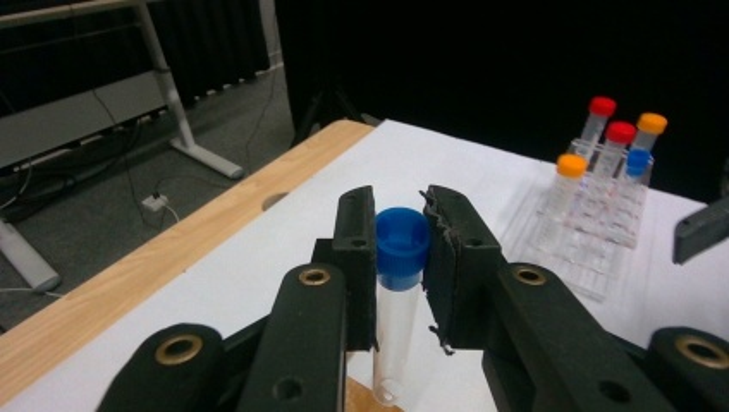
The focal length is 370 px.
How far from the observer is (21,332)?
348 mm

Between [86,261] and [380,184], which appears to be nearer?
[380,184]

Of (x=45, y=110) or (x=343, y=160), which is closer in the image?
(x=343, y=160)

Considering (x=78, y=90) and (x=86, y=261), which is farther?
(x=78, y=90)

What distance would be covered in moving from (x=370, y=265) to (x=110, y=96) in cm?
176.8

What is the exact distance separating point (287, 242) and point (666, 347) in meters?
0.376

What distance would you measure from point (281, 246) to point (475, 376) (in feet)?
0.749

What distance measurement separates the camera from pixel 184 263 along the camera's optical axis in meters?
0.413

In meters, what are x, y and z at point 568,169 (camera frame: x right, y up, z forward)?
(0.164, 0.030, 0.299)

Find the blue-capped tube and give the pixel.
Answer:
(396, 292)

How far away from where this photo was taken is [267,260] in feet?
1.275

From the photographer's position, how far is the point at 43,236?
1.349 m

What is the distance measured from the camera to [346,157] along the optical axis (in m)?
0.545

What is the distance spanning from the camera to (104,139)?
6.128 ft

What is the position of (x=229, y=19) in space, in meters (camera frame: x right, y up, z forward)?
(-0.802, 1.113, 2.205)

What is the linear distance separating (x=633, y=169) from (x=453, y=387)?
0.772 ft

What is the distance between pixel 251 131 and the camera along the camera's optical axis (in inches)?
76.45

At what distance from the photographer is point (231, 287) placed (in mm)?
361
